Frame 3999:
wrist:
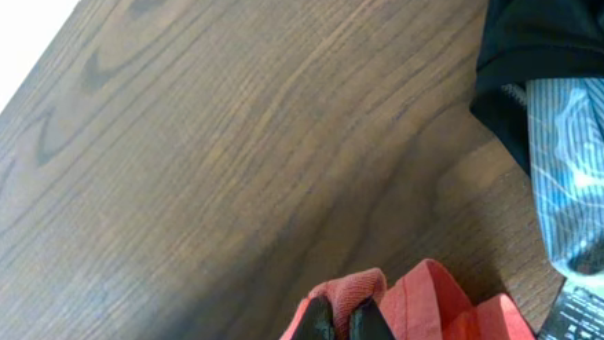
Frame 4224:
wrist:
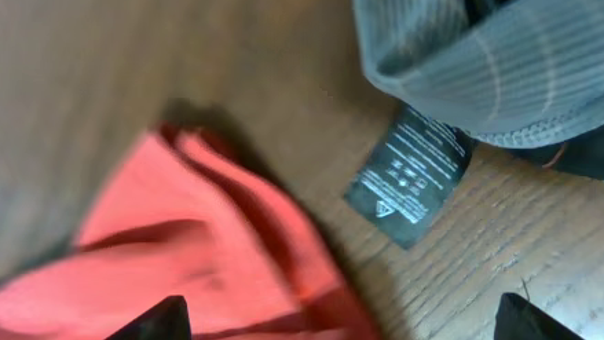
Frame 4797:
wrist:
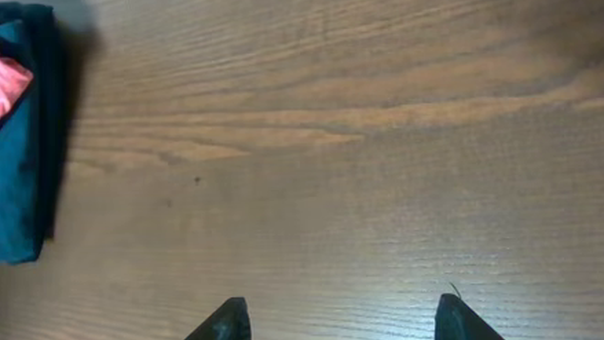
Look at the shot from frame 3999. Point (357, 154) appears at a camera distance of 239 millimetres.
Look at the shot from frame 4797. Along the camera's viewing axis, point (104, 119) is 483 millimetres out.
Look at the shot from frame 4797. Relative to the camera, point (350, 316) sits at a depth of 314 millimetres.
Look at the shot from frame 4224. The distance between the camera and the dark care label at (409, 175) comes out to 146 millimetres.
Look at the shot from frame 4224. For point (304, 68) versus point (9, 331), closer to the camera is point (304, 68).
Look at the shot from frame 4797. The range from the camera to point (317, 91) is 352 millimetres.
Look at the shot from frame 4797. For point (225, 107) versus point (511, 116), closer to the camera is point (511, 116).
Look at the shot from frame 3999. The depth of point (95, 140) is 381 millimetres.
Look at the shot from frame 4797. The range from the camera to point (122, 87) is 475 millimetres.
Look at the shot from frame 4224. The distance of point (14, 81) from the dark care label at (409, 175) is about 201 millimetres.
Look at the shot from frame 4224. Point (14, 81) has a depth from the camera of 231 millimetres.
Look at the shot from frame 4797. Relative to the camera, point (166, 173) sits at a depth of 427 millimetres.
